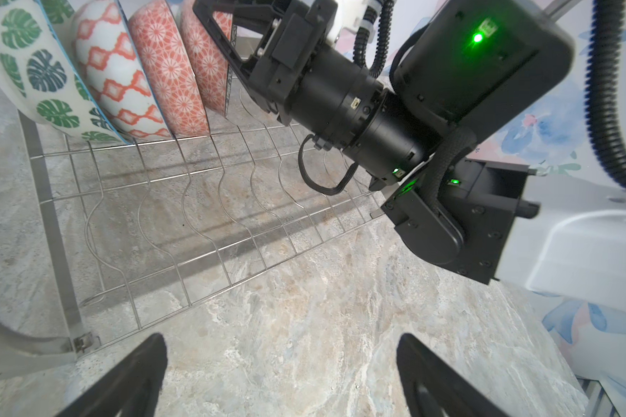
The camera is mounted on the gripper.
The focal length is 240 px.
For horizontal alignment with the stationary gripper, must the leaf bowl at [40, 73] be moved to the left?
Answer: No
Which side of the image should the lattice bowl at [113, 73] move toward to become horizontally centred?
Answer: Right
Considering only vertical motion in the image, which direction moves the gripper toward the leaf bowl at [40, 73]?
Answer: Up
